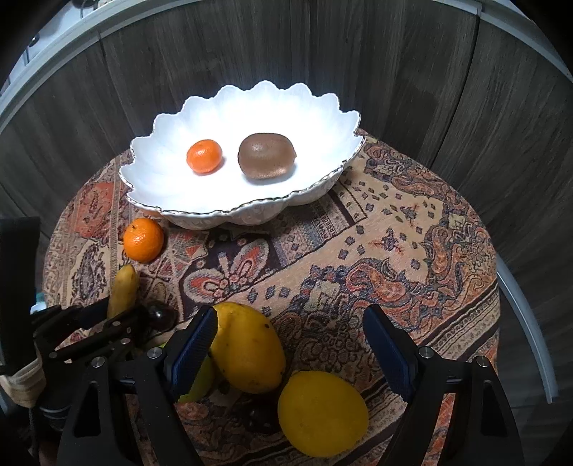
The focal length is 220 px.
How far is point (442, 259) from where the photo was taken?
192mm

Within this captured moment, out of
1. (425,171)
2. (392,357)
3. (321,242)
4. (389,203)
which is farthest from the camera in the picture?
(425,171)

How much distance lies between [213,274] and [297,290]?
0.078 metres

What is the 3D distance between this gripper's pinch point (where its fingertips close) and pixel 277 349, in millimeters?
34

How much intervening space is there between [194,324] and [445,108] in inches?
15.23

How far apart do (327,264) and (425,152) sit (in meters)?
0.283

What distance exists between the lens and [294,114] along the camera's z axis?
0.284 meters

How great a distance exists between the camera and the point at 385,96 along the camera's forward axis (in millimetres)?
302

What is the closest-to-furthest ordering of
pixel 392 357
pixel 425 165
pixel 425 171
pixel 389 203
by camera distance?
pixel 392 357 → pixel 389 203 → pixel 425 171 → pixel 425 165

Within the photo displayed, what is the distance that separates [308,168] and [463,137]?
0.246 m

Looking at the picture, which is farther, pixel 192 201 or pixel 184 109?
pixel 184 109

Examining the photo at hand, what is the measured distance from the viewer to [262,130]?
29.7 cm

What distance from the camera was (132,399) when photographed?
125 mm

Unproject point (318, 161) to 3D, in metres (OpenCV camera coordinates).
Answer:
(0.035, -0.102, 0.249)

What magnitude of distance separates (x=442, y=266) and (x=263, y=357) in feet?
0.624

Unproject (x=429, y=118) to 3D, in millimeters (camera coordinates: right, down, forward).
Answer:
(221, -202, 252)

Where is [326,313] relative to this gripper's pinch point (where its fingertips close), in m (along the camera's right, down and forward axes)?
(0.029, 0.018, 0.043)

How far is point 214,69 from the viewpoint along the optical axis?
33.6 cm

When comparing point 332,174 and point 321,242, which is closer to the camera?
point 332,174

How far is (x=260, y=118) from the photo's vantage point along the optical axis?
298 mm

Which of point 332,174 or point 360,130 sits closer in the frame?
point 332,174

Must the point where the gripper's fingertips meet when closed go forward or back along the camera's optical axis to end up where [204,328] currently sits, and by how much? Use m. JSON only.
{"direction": "back", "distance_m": 0.034}

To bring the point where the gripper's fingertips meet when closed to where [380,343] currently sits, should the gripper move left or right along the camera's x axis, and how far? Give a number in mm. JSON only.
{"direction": "right", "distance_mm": 40}

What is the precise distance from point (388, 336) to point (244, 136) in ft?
1.025

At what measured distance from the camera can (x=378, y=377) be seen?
14.2 centimetres

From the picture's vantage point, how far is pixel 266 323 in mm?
146

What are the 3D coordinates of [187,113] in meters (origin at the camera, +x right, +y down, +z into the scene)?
(-0.158, -0.207, 0.271)
